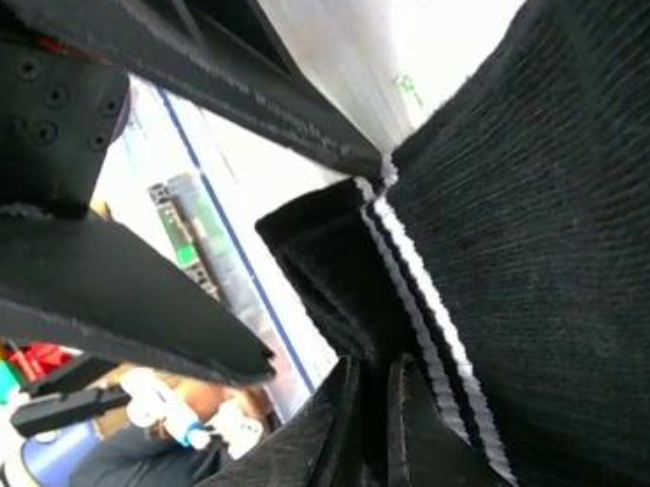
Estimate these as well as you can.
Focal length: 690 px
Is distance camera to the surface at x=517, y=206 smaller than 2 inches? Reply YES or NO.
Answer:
NO.
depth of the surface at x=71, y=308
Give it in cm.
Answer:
14.3
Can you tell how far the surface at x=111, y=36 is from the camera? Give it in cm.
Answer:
12.1
